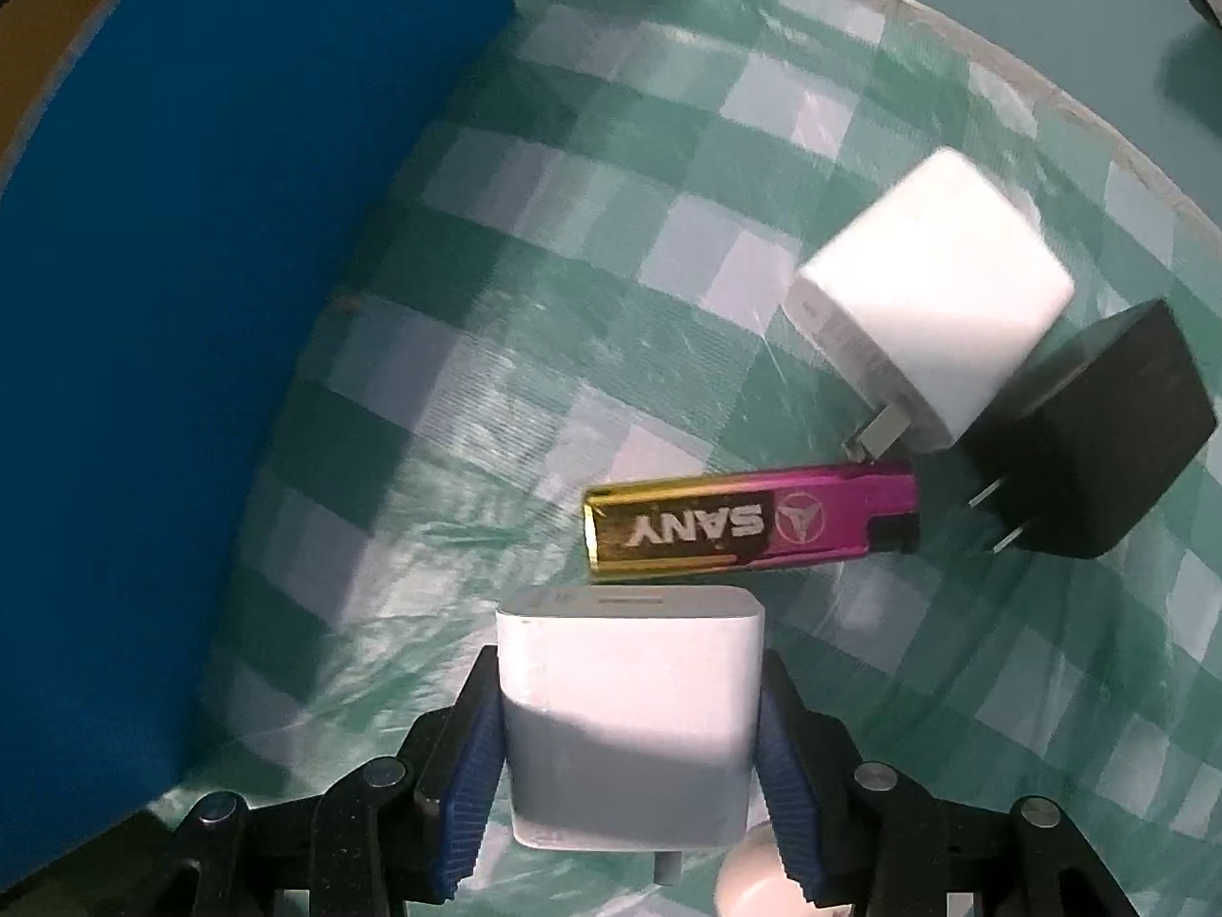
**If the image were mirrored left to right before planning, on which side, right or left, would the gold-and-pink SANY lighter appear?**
Left.

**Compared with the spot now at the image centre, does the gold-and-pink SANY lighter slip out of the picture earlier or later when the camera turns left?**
Earlier.

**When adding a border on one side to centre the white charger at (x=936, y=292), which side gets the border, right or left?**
Right.

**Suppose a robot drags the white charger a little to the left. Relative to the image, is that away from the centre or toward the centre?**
Toward the centre.

